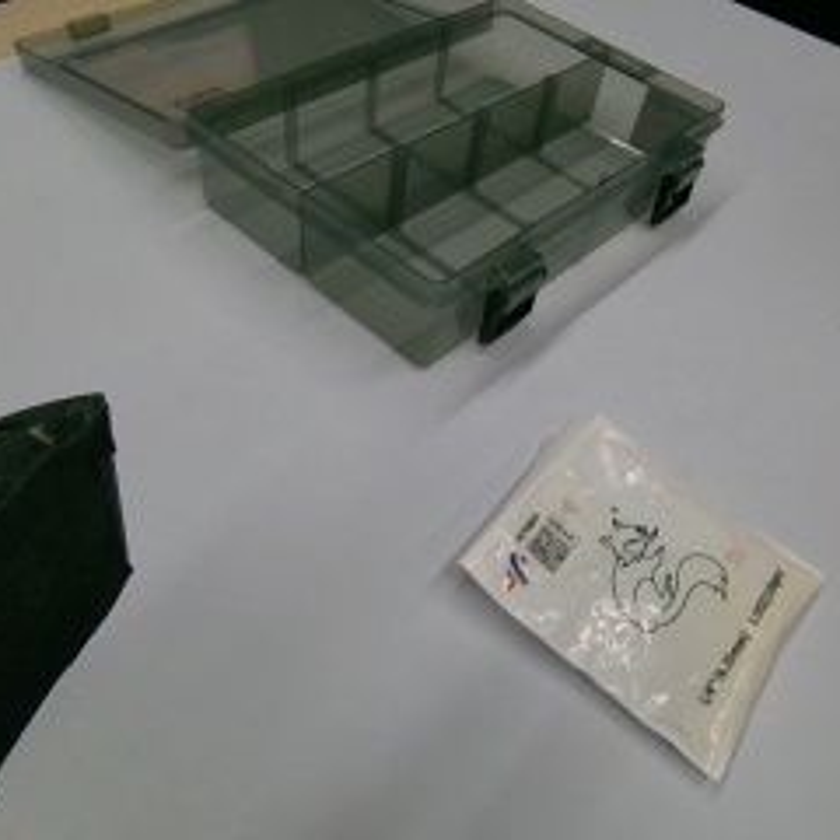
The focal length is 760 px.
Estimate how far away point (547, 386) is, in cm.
27.1
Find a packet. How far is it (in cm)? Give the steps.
Position in the image: (645, 586)
Edges: (523, 481), (765, 676)
Span in the image = √((765 − 523)² + (676 − 481)²) = 311 px
Actual span ≈ 8.8 cm
Depth = focal length × actual span ÷ span in the image = 760 × 8.8 ÷ 311 = 21.5 cm
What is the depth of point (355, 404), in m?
0.254
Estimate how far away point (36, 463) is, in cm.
7.2
